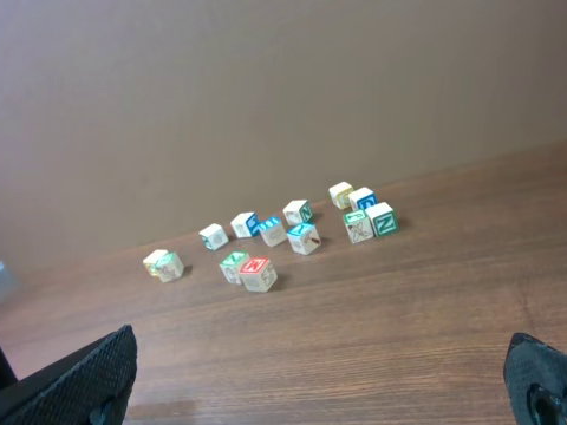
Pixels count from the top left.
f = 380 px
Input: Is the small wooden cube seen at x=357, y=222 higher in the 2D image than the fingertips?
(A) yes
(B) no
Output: A
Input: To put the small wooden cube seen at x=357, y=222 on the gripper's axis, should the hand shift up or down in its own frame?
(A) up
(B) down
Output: B
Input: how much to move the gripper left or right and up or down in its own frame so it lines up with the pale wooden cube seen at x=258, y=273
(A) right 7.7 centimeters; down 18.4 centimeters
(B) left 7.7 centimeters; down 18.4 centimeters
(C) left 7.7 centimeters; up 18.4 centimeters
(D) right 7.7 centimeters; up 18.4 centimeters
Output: B
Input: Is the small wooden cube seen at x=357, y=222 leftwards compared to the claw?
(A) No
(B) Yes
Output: A
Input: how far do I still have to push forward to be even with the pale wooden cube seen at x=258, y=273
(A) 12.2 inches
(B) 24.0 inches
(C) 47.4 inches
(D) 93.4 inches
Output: A
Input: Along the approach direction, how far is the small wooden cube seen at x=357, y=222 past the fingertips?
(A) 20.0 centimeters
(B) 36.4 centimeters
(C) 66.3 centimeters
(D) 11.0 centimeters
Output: B
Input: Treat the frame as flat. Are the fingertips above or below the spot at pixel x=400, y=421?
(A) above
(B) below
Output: A
